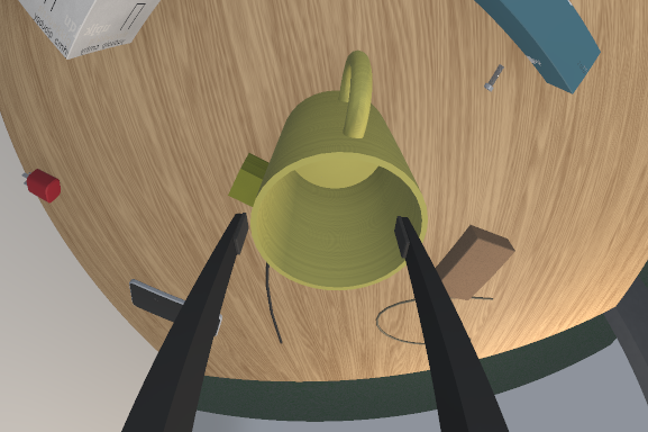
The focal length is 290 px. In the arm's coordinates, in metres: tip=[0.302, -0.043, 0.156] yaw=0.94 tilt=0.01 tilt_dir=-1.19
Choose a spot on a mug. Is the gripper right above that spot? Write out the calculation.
Mug: at (336, 198)
Spot straight below the gripper: (324, 126)
Gap right in the picture: about 0.010 m
Gap up in the picture: about -0.057 m
Picture right, in the arm's axes = (cos(yaw), sin(yaw)) = (cos(0.94), sin(0.94)) = (0.590, 0.808)
Picture up, in the arm's axes = (-sin(yaw), cos(yaw)) = (-0.808, 0.590)
Move = gap right * picture right + gap up * picture up = 0.010 * (0.590, 0.808) + (-0.057) * (-0.808, 0.590) = (0.052, -0.026) m
Target = tip + move = (0.302, -0.043) + (0.052, -0.026) = (0.354, -0.069) m
Distance to move = sqrt(0.052^2 + (-0.026)^2) = 0.058 m
Lined up (within 0.02 m)? 0.058 >= 0.02, so no
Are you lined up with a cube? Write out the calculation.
Cube: at (248, 180)
Spot straight below the gripper: (324, 126)
Gap right in the picture: about -0.058 m
Gap up in the picture: about -0.036 m
Picture right, in the arm's axes = (cos(yaw), sin(yaw)) = (cos(0.94), sin(0.94)) = (0.590, 0.808)
Picture up, in the arm's axes = (-sin(yaw), cos(yaw)) = (-0.808, 0.590)
Move = gap right * picture right + gap up * picture up = -0.058 * (0.590, 0.808) + (-0.036) * (-0.808, 0.590) = (-0.005, -0.068) m
Target = tip + move = (0.302, -0.043) + (-0.005, -0.068) = (0.297, -0.111) m
Distance to move = sqrt((-0.005)^2 + (-0.068)^2) = 0.068 m
Lined up (within 0.02 m)? 0.068 >= 0.02, so no
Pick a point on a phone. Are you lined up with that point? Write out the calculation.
Phone: at (158, 302)
Spot straight below the gripper: (324, 126)
Gap right in the picture: about -0.234 m
Gap up in the picture: about -0.255 m
Picture right, in the arm's axes = (cos(yaw), sin(yaw)) = (cos(0.94), sin(0.94)) = (0.590, 0.808)
Picture up, in the arm's axes = (-sin(yaw), cos(yaw)) = (-0.808, 0.590)
Move = gap right * picture right + gap up * picture up = -0.234 * (0.590, 0.808) + (-0.255) * (-0.808, 0.590) = (0.068, -0.340) m
Target = tip + move = (0.302, -0.043) + (0.068, -0.340) = (0.370, -0.383) m
Distance to move = sqrt(0.068^2 + (-0.340)^2) = 0.347 m
Lined up (within 0.02 m)? 0.347 >= 0.02, so no
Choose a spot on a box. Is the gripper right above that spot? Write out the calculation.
Box: at (532, 11)
Spot straight below the gripper: (324, 126)
Gap right in the picture: about 0.139 m
Gap up in the picture: about 0.109 m
Picture right, in the arm's axes = (cos(yaw), sin(yaw)) = (cos(0.94), sin(0.94)) = (0.590, 0.808)
Picture up, in the arm's axes = (-sin(yaw), cos(yaw)) = (-0.808, 0.590)
Move = gap right * picture right + gap up * picture up = 0.139 * (0.590, 0.808) + 0.109 * (-0.808, 0.590) = (-0.006, 0.177) m
Target = tip + move = (0.302, -0.043) + (-0.006, 0.177) = (0.296, 0.134) m
Distance to move = sqrt((-0.006)^2 + 0.177^2) = 0.177 m
Lined up (within 0.02 m)? 0.177 >= 0.02, so no
